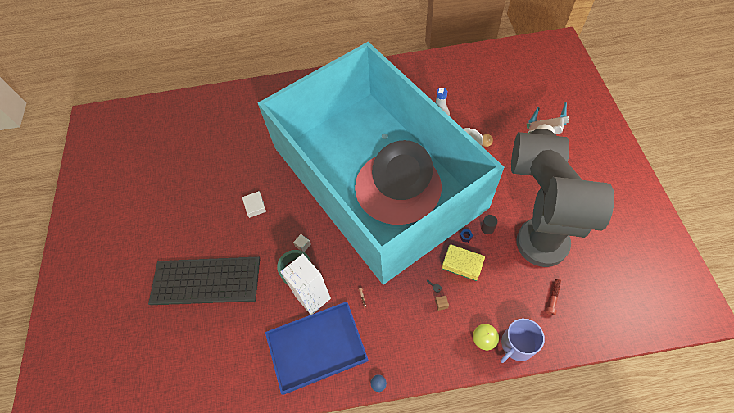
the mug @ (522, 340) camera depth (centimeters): 120
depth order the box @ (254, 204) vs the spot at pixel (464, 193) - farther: box @ (254, 204)
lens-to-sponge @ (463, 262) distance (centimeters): 128
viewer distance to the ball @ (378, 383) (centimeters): 114
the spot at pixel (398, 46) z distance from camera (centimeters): 260
